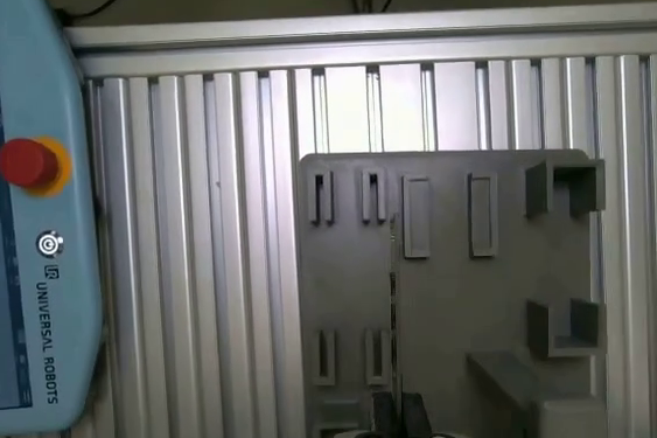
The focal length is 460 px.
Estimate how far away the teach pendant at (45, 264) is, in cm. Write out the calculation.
True size: about 27.8 cm
Edges: (45, 4), (45, 431)
Size in the image = 431 - 4 = 427 px
Distance from the camera = focal length * true size / size in the image = 460 * 27.8 / 427 = 29.9 cm
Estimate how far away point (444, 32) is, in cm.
33.3
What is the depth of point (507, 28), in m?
0.334
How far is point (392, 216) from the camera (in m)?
0.325
